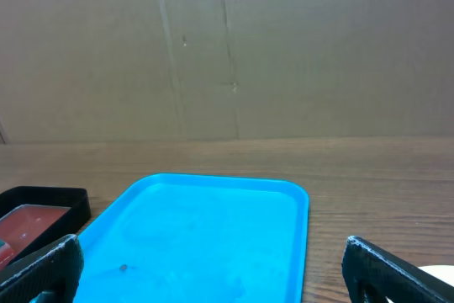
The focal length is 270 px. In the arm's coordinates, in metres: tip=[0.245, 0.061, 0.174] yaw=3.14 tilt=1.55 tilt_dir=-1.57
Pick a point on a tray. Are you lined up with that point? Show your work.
Tray: pixel (197, 239)
Going straight down, the gripper lands: below the picture
Error right in the picture ≈ -0.046 m
Error up in the picture ≈ 0.202 m
Picture right, in the arm's axes = (cos(yaw), sin(yaw)) = (cos(3.14), sin(3.14)) = (-1.000, 0.002)
Picture up, in the arm's axes = (-sin(yaw), cos(yaw)) = (-0.002, -1.000)
Move = error right * picture right + error up * picture up = -0.046 * (-1.000, 0.002) + 0.202 * (-0.002, -1.000) = (0.046, -0.202) m
Goal = tip + move = (0.245, 0.061) + (0.046, -0.202) = (0.291, -0.141) m
Distance to move = sqrt(0.046^2 + (-0.202)^2) = 0.207 m
Lined up (within 0.02 m)? 0.207 >= 0.02, so no
